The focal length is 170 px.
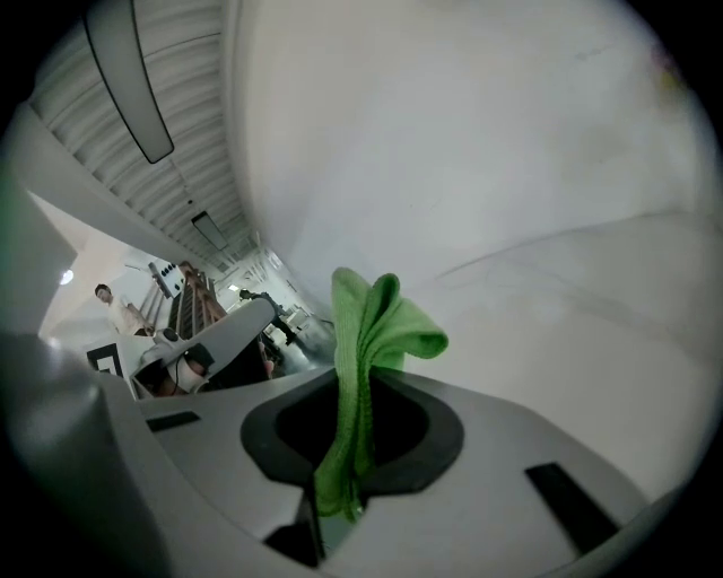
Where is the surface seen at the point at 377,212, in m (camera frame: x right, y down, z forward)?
(0.076, -0.279, 0.636)

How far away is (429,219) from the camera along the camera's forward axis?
503mm

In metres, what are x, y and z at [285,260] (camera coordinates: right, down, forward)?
(-1.060, -0.347, 2.353)

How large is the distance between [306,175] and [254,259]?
3.660 metres

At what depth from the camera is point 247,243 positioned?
3.276 m

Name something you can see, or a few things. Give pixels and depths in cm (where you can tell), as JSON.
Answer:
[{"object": "tabletop", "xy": [586, 326]}, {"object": "cloth", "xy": [365, 361], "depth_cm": 9.7}]

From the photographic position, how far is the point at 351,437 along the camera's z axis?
0.259ft

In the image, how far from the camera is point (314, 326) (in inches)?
135.35

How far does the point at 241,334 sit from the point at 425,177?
0.537 meters

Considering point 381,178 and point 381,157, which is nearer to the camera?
point 381,157

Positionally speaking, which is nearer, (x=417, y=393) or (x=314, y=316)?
(x=417, y=393)

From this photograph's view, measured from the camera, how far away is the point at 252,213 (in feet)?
6.807

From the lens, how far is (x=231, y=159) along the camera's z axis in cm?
134.2

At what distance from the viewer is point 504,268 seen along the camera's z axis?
31.8 cm

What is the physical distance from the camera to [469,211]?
0.395 m

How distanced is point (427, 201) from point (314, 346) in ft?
9.276

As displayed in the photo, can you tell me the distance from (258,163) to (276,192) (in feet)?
0.904
